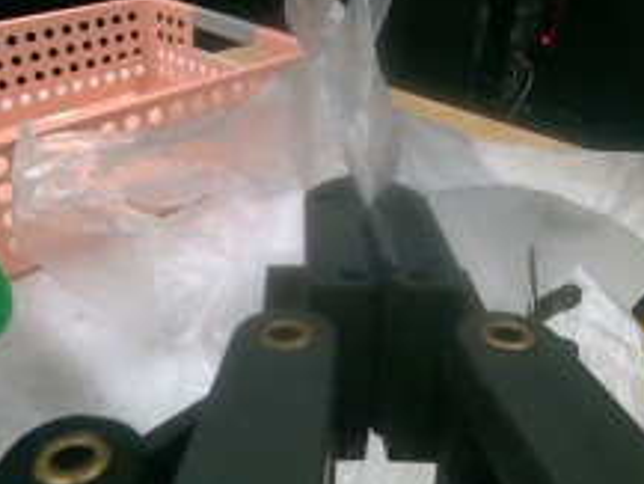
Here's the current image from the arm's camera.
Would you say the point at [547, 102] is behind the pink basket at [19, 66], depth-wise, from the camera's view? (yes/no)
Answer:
yes
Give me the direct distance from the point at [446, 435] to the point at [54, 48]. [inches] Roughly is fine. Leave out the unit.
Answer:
21
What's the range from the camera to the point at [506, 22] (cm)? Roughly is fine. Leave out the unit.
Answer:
191
